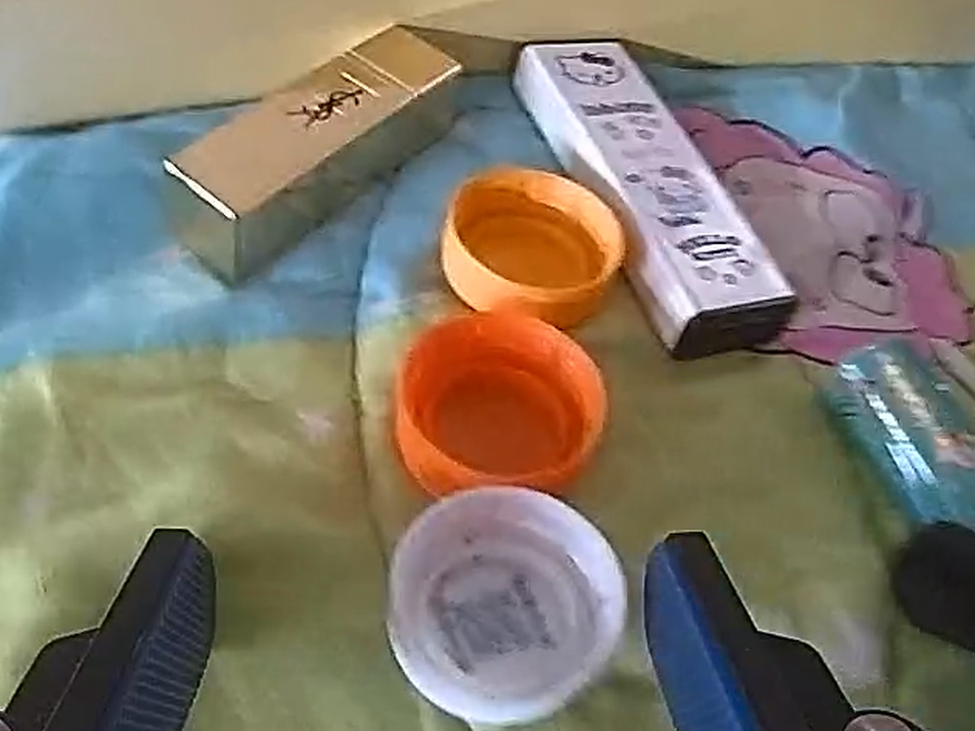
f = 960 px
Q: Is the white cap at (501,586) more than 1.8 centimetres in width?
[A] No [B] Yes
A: B
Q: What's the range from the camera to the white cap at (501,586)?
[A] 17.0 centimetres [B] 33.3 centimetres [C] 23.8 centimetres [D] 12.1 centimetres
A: D
